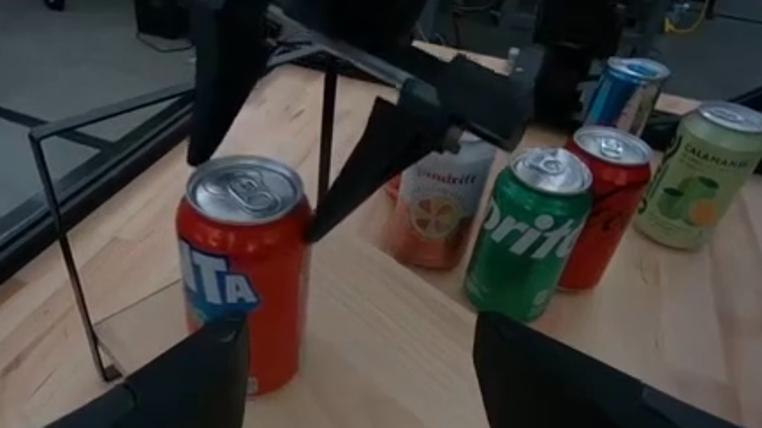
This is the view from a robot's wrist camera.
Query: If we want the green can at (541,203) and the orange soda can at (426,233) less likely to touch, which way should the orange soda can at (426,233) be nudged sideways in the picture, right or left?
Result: Left.
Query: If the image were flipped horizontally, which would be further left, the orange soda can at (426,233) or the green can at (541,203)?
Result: The green can.
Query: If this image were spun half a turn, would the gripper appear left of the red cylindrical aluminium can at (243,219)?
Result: Yes.
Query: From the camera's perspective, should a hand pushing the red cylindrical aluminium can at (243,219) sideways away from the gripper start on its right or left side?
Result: Right.
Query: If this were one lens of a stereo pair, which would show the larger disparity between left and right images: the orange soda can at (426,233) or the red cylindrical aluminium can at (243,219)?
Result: The red cylindrical aluminium can.
